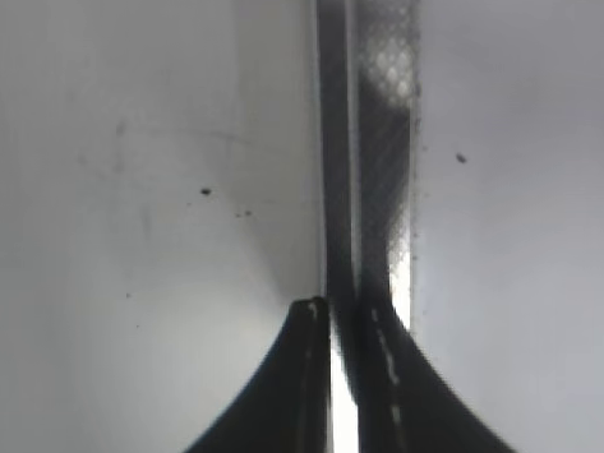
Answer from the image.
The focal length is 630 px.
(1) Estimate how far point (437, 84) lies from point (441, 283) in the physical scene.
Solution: Around 4.2 centimeters
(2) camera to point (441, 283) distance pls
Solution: Around 13.0 centimeters
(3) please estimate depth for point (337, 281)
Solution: Around 12.7 centimeters
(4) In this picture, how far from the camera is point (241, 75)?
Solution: Around 11.0 centimeters
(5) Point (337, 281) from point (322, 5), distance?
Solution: Around 5.4 centimeters
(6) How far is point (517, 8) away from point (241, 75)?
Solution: Around 5.0 centimeters
